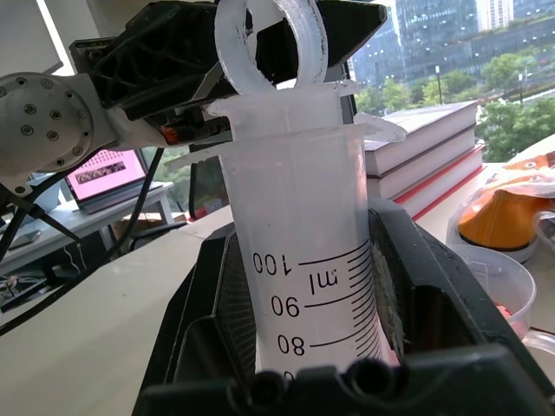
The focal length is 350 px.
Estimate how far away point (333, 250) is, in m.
0.077
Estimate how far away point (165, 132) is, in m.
0.189
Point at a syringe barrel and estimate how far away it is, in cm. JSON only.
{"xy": [296, 179], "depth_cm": 7.3}
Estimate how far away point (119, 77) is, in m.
0.121
